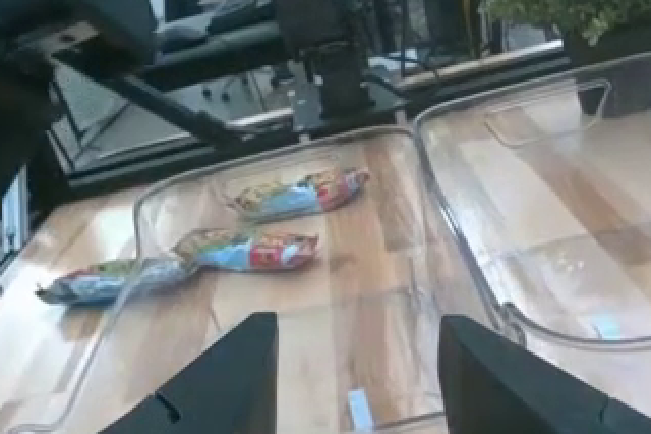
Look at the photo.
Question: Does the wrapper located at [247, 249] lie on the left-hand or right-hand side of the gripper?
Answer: left

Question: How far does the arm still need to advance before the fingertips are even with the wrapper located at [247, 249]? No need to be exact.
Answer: 38 centimeters

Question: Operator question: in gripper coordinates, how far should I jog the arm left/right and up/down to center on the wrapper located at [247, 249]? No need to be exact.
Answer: 5 centimeters to the left, then 15 centimeters down

